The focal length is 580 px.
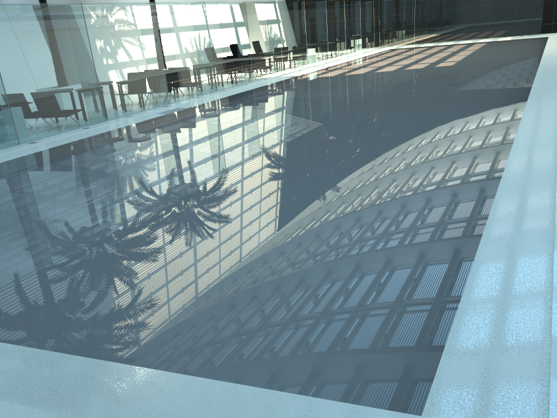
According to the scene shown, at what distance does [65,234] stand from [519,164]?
211 inches

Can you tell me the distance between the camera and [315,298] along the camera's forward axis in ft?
13.4

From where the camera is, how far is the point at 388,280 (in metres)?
4.27

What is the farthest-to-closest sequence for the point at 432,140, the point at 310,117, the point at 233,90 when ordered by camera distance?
the point at 233,90 → the point at 310,117 → the point at 432,140

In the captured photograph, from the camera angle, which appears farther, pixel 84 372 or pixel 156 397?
pixel 84 372

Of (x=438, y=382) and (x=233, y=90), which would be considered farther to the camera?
(x=233, y=90)

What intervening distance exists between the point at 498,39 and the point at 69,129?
28031 millimetres

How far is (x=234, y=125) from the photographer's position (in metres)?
12.5

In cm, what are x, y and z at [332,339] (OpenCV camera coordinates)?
(33, 81, 349)

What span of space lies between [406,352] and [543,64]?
17992mm

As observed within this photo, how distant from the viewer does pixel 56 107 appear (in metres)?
13.4

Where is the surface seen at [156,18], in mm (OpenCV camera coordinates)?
(-3343, -5143, 16890)

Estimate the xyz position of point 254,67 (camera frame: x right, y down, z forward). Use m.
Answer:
(-0.88, -5.16, 22.43)

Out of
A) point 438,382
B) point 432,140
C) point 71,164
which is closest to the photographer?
point 438,382

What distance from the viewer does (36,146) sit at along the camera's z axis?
39.8 ft

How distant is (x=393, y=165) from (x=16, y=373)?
5.62m

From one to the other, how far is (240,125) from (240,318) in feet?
29.6

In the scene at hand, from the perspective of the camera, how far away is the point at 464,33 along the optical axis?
36061 mm

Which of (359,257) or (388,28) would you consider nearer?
(359,257)

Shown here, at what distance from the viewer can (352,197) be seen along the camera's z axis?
21.3 ft

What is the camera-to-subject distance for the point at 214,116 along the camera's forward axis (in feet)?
46.8

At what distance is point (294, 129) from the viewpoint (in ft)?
37.2

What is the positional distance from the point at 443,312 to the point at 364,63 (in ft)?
80.5
